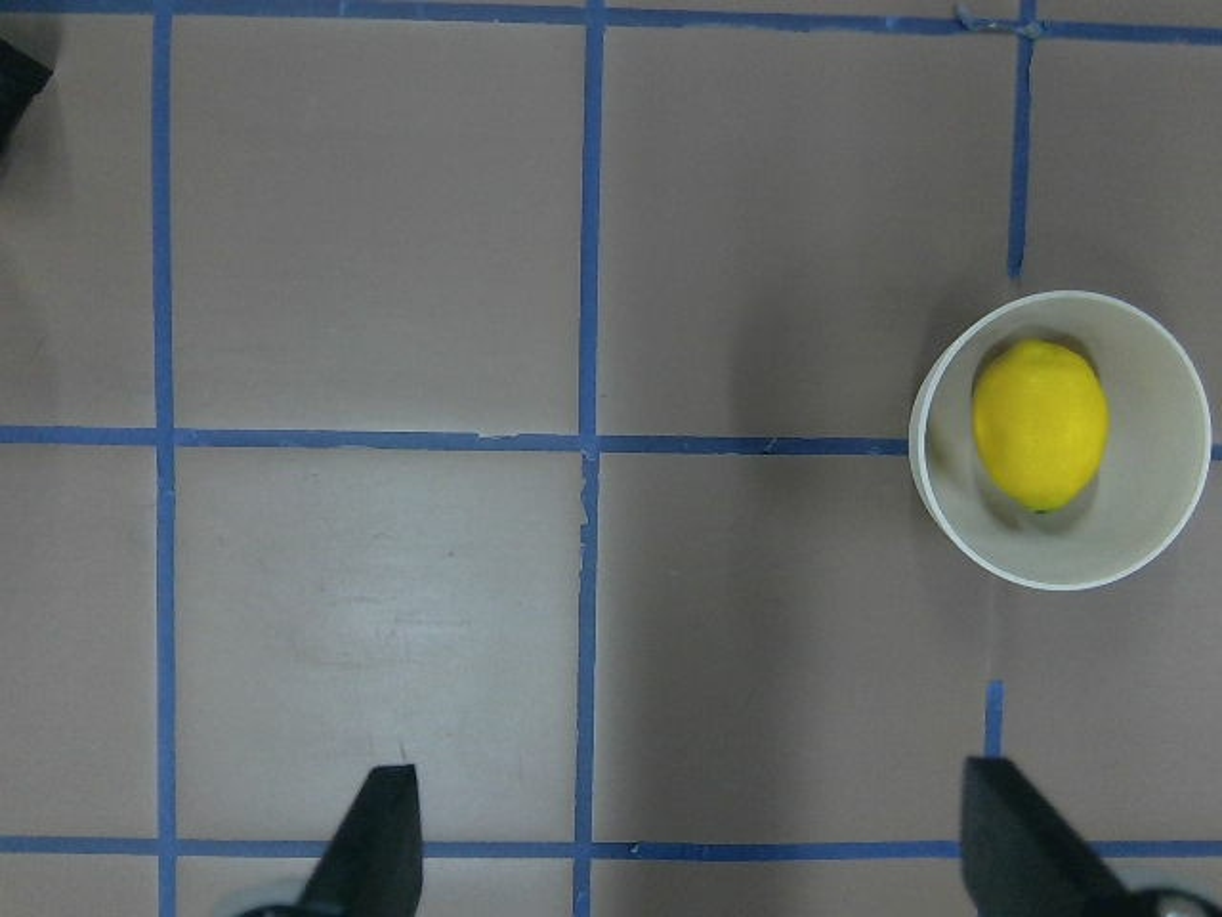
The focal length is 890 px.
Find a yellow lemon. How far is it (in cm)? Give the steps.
Location: (1037, 402)
Opposite edges: (1041, 341), (1041, 511)
Size in pixels = 511 - 341 = 170 px
Real size ~ 9.0 cm
Distance = focal length * real size / size in pixels = 890 * 9.0 / 170 = 47.1 cm
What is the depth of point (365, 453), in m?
0.501
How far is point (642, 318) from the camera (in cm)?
50.1
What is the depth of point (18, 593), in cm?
50.0
